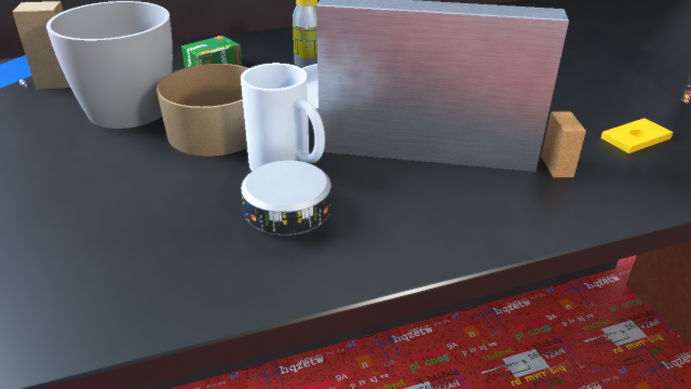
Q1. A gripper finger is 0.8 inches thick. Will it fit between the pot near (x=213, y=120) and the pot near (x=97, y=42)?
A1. no

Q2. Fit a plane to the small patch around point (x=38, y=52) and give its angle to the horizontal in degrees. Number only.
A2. 90

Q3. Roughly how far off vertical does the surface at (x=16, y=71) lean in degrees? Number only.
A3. 79

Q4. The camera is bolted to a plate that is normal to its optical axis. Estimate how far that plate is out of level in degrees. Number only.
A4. 55

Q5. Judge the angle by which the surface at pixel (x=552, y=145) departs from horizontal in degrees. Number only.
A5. 90

